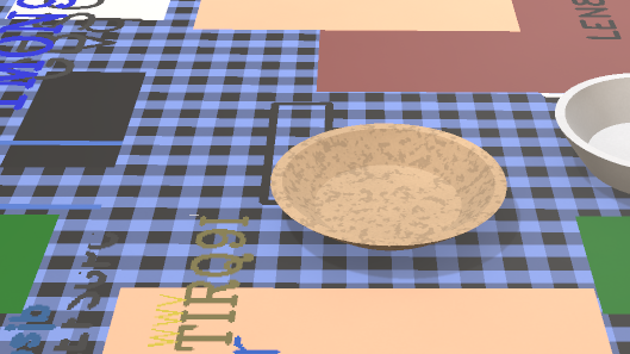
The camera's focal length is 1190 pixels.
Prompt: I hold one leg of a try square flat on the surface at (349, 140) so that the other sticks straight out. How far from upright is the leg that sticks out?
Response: about 42°

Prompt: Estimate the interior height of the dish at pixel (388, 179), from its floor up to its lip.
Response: about 0.7 cm

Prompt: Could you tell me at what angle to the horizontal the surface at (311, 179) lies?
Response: about 38°

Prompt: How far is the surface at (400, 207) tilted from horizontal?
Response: about 0°

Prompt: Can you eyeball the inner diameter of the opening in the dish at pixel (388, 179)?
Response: about 5.8 cm

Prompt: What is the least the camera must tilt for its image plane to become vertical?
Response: about 31°

